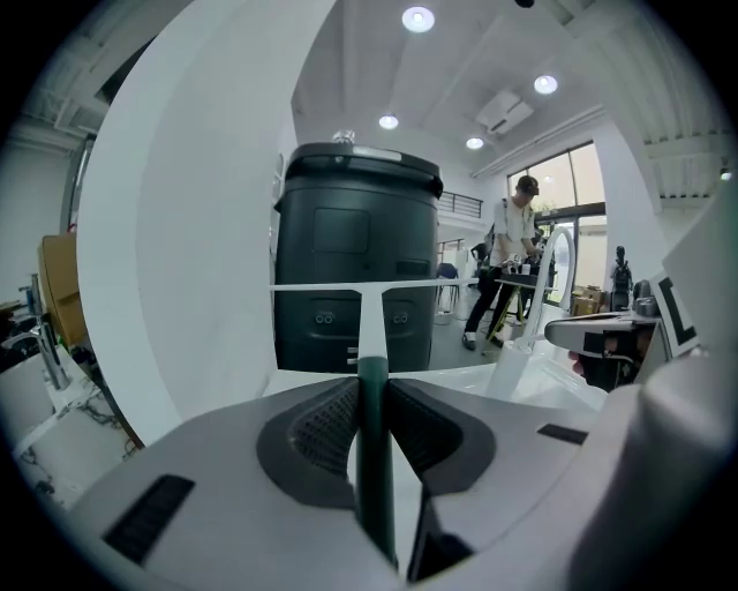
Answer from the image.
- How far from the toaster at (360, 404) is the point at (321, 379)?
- Not in the image
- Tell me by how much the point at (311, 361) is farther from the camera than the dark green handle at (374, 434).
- 41.6 centimeters
